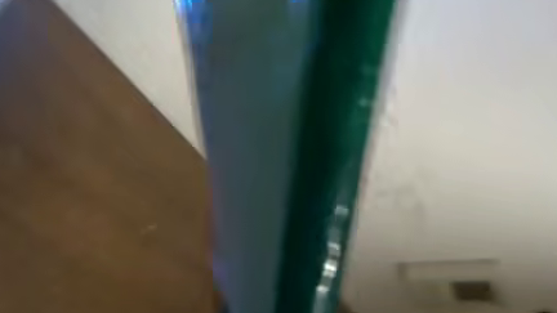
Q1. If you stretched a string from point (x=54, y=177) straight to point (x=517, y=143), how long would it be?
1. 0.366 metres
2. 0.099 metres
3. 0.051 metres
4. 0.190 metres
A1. 1

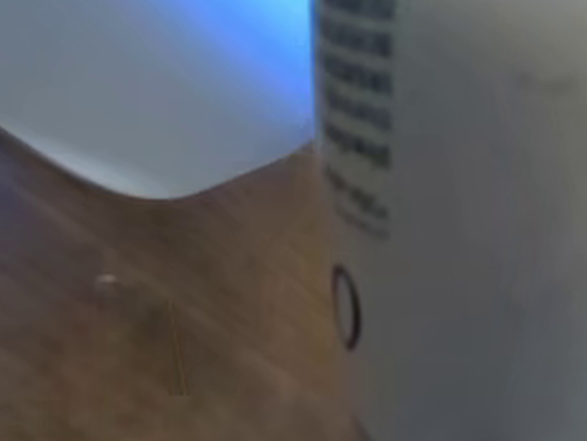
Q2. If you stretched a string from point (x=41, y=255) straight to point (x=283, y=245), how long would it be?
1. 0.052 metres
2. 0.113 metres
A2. 1

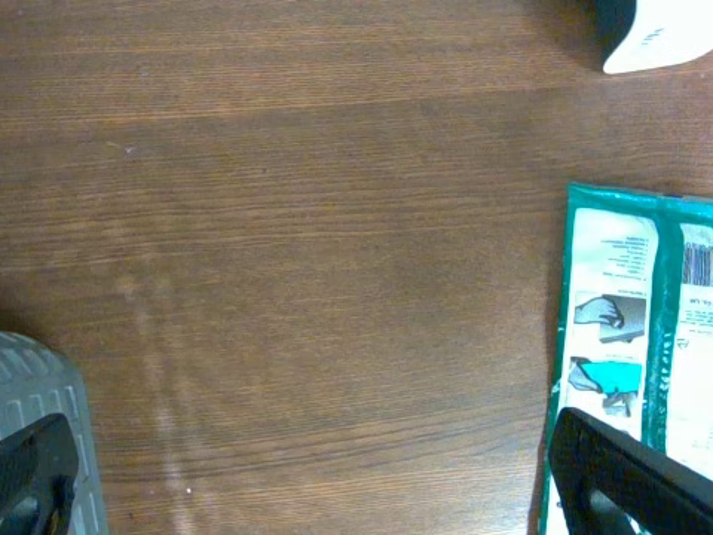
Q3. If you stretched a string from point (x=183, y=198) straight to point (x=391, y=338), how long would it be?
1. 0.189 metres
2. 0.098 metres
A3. 1

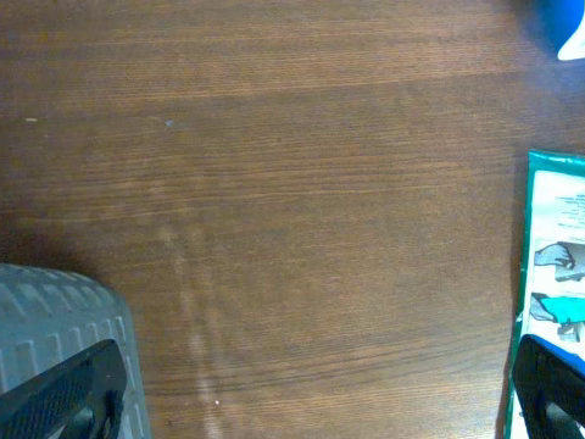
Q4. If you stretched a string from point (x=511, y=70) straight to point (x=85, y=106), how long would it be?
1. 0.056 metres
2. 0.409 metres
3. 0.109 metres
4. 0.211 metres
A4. 2

